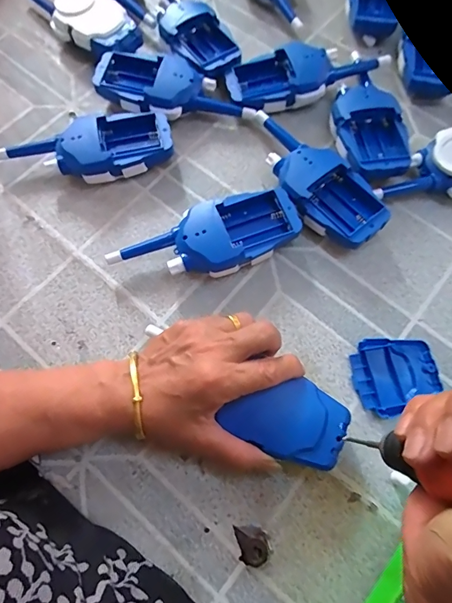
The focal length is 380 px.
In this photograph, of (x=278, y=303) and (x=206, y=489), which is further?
(x=278, y=303)

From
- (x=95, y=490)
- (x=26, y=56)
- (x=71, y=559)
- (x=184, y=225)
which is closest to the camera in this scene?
(x=71, y=559)

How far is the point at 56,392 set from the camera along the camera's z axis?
0.265m

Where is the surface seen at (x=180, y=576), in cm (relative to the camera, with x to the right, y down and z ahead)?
(-3.2, 19.1, 26.6)

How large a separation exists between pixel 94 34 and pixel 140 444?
396 millimetres

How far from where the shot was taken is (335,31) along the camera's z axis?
1.390 feet

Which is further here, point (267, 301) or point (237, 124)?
point (237, 124)

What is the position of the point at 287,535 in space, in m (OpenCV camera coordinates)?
(0.044, 0.169, 0.277)

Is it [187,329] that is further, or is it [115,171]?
[115,171]

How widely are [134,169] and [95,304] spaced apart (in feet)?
0.436

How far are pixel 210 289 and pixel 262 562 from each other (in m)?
0.210

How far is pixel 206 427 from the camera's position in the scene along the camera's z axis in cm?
26.0

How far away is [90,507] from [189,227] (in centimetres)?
22.9

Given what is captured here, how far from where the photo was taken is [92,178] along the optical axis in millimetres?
357

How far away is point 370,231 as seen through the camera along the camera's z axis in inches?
12.79

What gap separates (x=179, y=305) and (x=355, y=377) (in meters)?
0.159

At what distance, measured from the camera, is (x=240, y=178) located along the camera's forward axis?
1.229 feet

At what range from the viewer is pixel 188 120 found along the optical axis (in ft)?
1.295

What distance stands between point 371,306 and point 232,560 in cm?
22.5

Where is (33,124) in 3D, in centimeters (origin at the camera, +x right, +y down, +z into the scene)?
(-20.0, -18.4, 39.8)

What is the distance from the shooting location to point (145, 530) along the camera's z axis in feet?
0.912

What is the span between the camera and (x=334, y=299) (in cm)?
33.5

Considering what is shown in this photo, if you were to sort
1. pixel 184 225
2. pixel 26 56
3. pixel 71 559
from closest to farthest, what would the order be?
pixel 71 559 < pixel 184 225 < pixel 26 56
